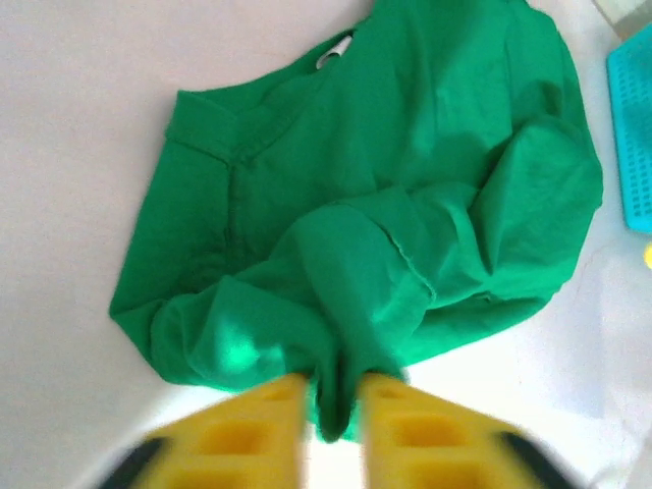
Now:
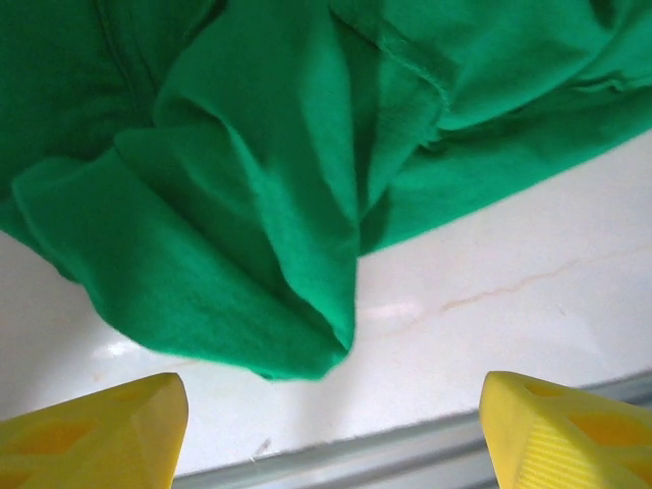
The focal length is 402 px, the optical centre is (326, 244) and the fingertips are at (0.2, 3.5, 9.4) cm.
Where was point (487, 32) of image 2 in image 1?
[442, 265]
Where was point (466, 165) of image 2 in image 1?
[419, 331]
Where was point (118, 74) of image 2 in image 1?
[227, 243]
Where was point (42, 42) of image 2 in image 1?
[198, 218]
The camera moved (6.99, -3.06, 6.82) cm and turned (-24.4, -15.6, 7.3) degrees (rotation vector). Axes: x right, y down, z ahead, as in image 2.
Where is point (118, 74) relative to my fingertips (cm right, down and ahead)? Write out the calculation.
Same point in image 1: (227, 243)
Lens distortion: small
Without the rotation = (227, 243) rotated by (24.4, 15.6, -7.3) degrees = (325, 70)
Shift in x = 325 - 118 = 207 px
Pixels from centre = 325 - 326 = -1 px
Depth = (focal length · move right - pixels from centre · move ahead) / shift = (402 · 6.99 - (-1) · 6.82) / 207 = (2809.98 - (-6.82)) / 207 = 2816.8 / 207 = 13.6 cm
Right of the camera = (x - centre x) · depth / focal length = (118 - 326) · 13.6 / 402 = -7.0 cm
Down from the camera = (y - centre y) · depth / focal length = (74 - 244) · 13.6 / 402 = -5.8 cm
From the fingertips = (right, down, depth) - fingertips = (-7.0, -5.8, 13.6) - (0.2, 3.5, 9.4) = (-7.2, -9.3, 4.2) cm
Between the fingers? no
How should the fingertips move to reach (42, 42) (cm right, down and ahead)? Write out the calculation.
Same point in image 1: (198, 218)
Lens distortion: small
Without the rotation = (198, 218) rotated by (24.4, 15.6, -7.3) degrees = (291, 47)
Shift in x = 291 - 42 = 249 px
Pixels from centre = 291 - 326 = -35 px
Depth = (focal length · move right - pixels from centre · move ahead) / shift = (402 · 6.99 - (-35) · 6.82) / 249 = (2809.98 - (-238.7)) / 249 = 3048.68 / 249 = 12.2 cm
Right of the camera = (x - centre x) · depth / focal length = (42 - 326) · 12.2 / 402 = -8.6 cm
Down from the camera = (y - centre y) · depth / focal length = (42 - 244) · 12.2 / 402 = -6.1 cm
From the fingertips = (right, down, depth) - fingertips = (-8.6, -6.1, 12.2) - (0.2, 3.5, 9.4) = (-8.8, -9.6, 2.8) cm
Between the fingers? no
